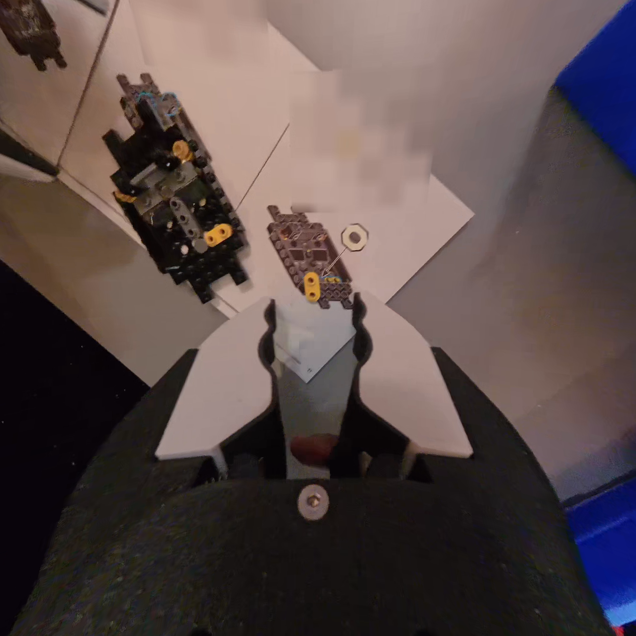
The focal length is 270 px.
<question>Give me the direct distance from point (x=203, y=568) to point (x=377, y=272). Give it in metres.</question>
<answer>Roughly 0.130 m</answer>
<question>Give me the direct distance from point (x=212, y=368) to point (x=126, y=137). Give it in metres.</question>
<answer>Roughly 0.143 m</answer>
<question>Give me the direct distance from point (x=27, y=560) to point (x=57, y=79). Give it in metres.</question>
<answer>Roughly 0.297 m</answer>
<question>Distance of point (x=408, y=414) from the lens? Give it in metres.</question>
<answer>Roughly 0.070 m</answer>
<question>Tell me the distance from the viewpoint to point (x=203, y=568). Give it in metres.</question>
<answer>Roughly 0.042 m</answer>
